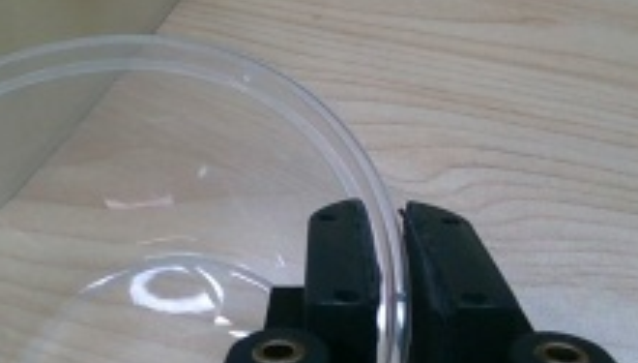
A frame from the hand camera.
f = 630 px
Q: Say the depth of the spot at pixel (624, 306).
A) 0.283 metres B) 0.160 metres C) 0.501 metres D) 0.887 metres
A: B
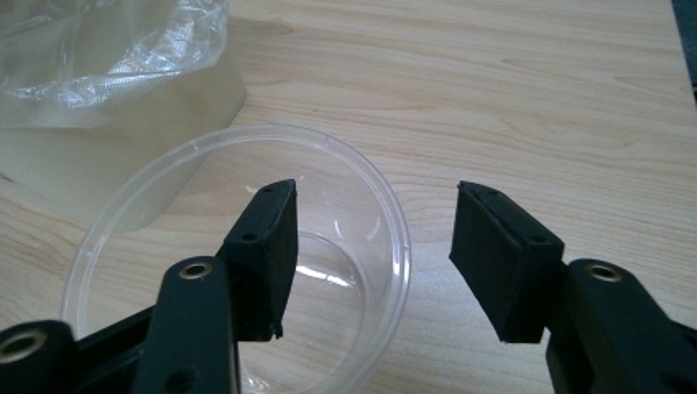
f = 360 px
Q: Say the depth of the bowl located at (344, 238).
A) 0.104 metres B) 0.374 metres C) 0.197 metres D) 0.055 metres
A: C
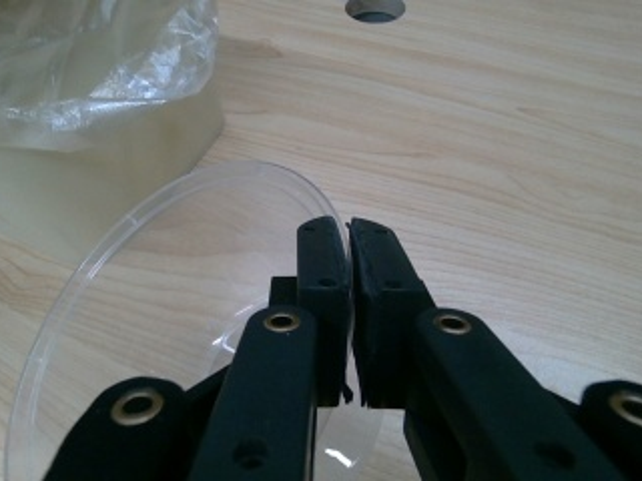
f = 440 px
Q: Say the depth of the spot at pixel (394, 395).
A) 0.081 metres B) 0.126 metres
A: A
